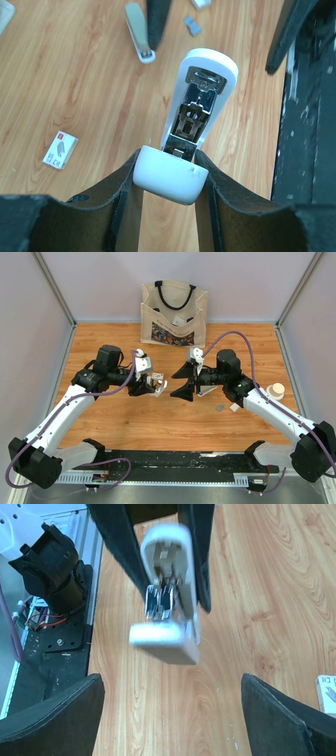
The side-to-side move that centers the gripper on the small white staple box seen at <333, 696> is 211 mm to the right.
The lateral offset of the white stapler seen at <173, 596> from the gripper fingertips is 6 mm to the right.
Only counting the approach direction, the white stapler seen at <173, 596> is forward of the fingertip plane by 40 mm.
